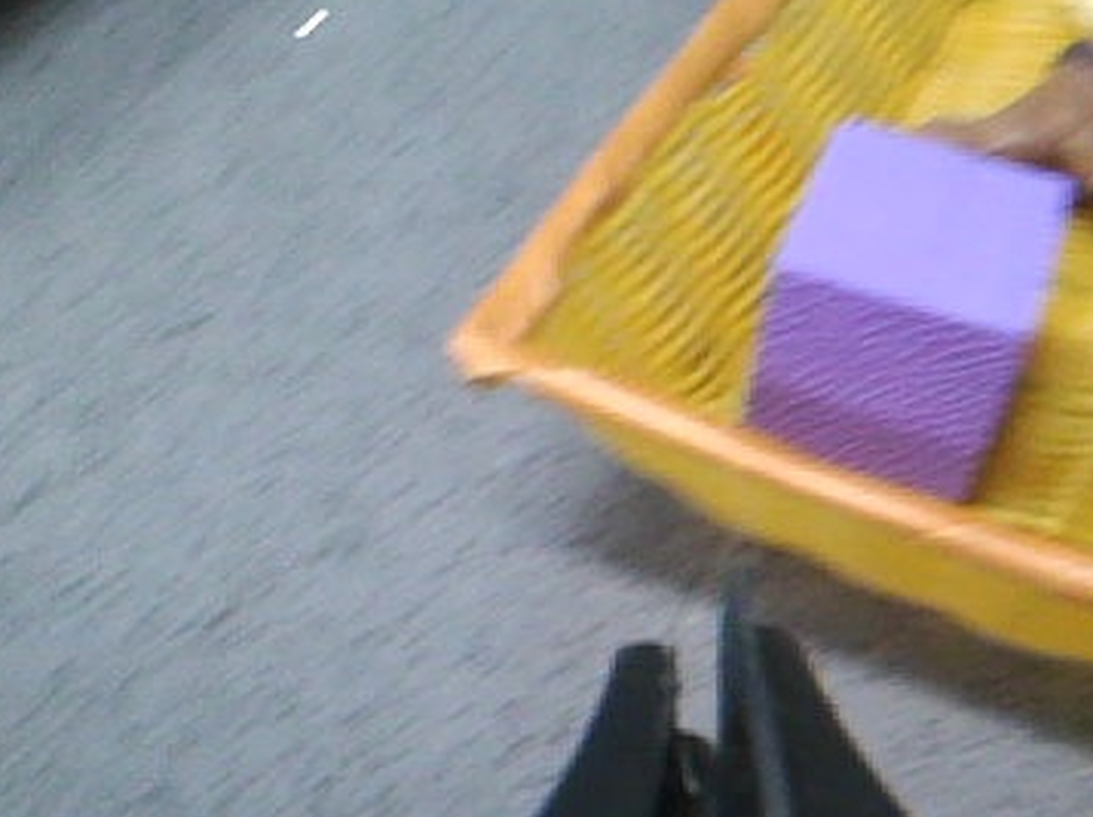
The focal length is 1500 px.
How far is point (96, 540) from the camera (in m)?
0.37
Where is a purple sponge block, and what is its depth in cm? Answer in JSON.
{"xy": [920, 252], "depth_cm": 34.5}
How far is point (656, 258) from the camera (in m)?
0.38
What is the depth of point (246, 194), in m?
0.47
